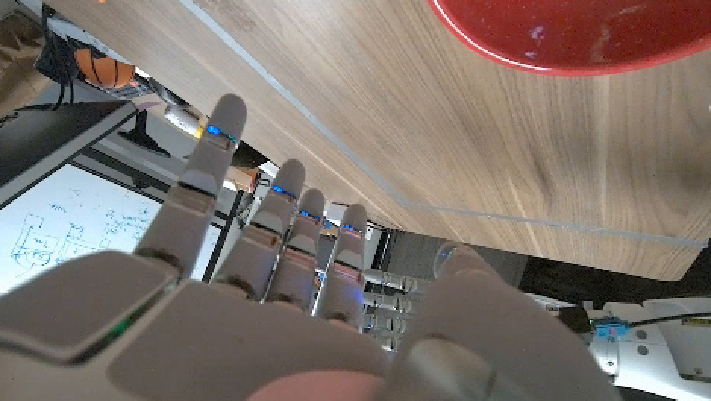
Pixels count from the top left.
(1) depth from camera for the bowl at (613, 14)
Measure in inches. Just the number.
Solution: 7.8
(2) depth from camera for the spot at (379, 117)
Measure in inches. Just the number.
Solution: 17.5
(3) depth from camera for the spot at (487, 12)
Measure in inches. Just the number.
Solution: 8.5
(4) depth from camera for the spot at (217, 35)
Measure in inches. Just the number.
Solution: 15.8
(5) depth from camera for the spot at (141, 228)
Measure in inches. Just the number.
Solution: 75.8
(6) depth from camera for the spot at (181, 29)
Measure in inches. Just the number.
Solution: 16.3
